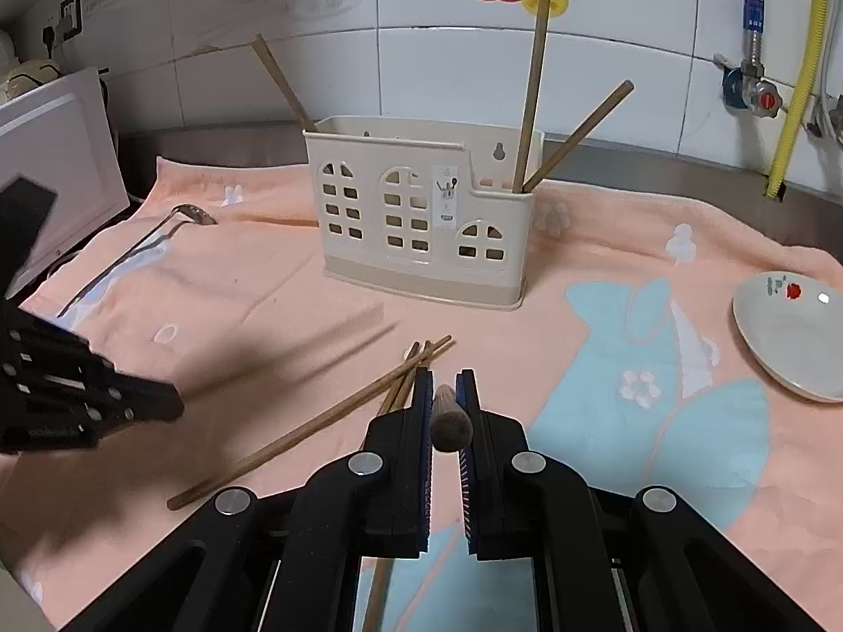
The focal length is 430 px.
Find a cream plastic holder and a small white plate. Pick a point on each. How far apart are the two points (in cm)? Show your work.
Cream plastic holder: pixel (418, 208), depth ≈ 33.5 cm
Small white plate: pixel (803, 330), depth ≈ 30.7 cm
Difference in the image plane ≈ 39.6 cm
Depth difference = 33.5 − 30.7 = 2.8 cm
Distance = √(difference in the image plane² + depth difference²) = √(39.6² + 2.8²) = 39.7 cm
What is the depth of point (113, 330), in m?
0.33
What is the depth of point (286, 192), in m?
0.49
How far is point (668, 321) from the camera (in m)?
0.35
